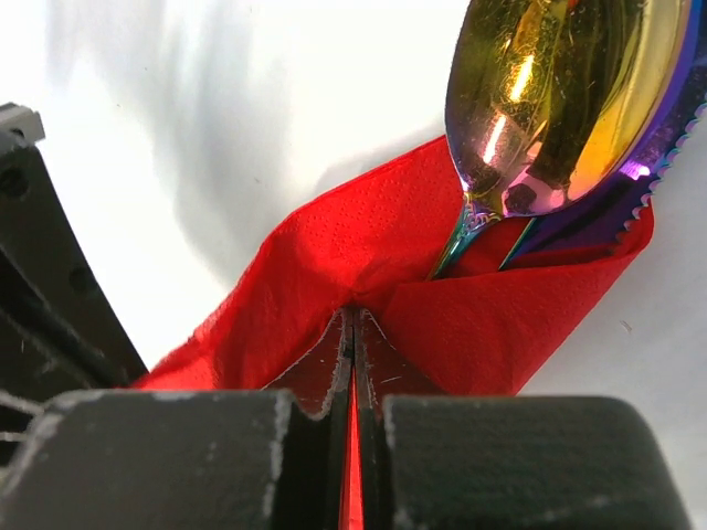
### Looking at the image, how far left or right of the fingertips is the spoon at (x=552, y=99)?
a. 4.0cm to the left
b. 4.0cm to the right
b.

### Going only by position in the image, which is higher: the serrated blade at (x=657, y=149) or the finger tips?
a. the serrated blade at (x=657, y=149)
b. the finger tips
a.

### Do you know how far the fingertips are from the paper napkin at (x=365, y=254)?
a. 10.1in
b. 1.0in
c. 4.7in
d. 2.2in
b.

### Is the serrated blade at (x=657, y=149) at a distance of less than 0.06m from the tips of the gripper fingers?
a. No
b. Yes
a.

